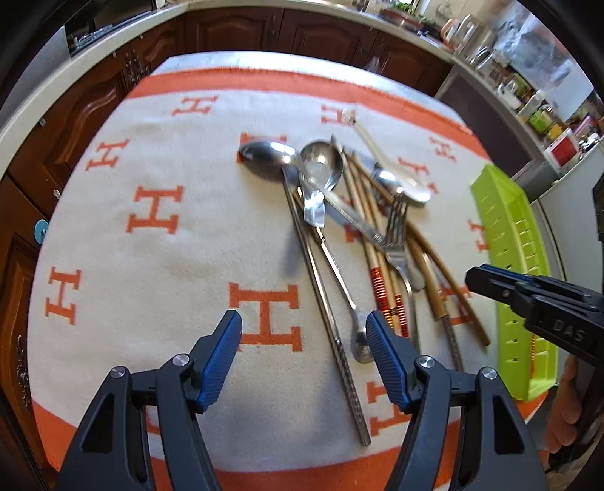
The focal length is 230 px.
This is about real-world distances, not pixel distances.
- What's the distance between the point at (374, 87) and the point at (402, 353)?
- 0.425 meters.
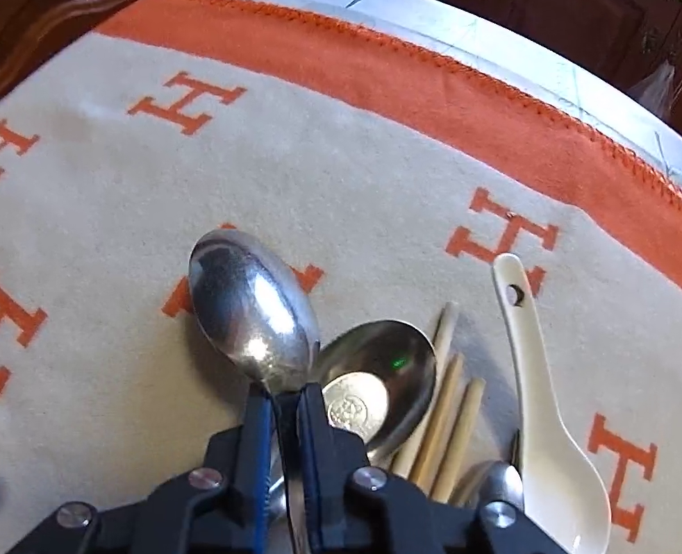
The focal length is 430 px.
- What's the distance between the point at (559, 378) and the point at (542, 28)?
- 0.790 meters.
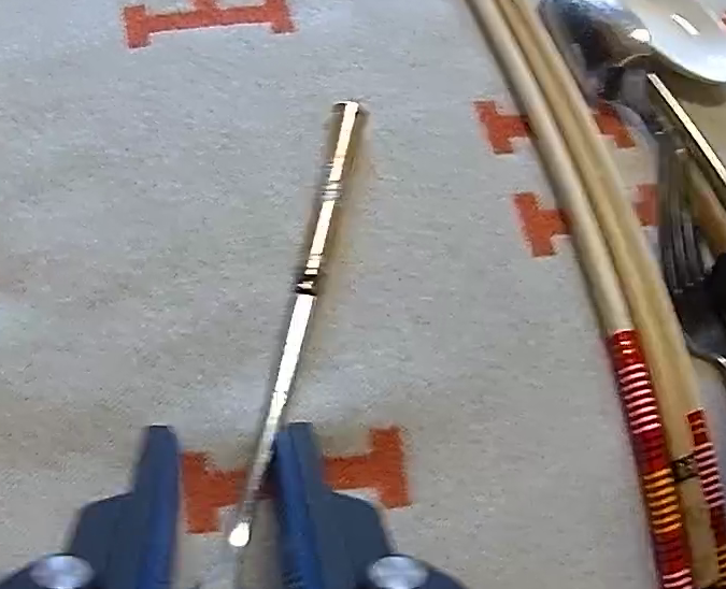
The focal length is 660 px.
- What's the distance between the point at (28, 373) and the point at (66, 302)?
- 0.018 meters.
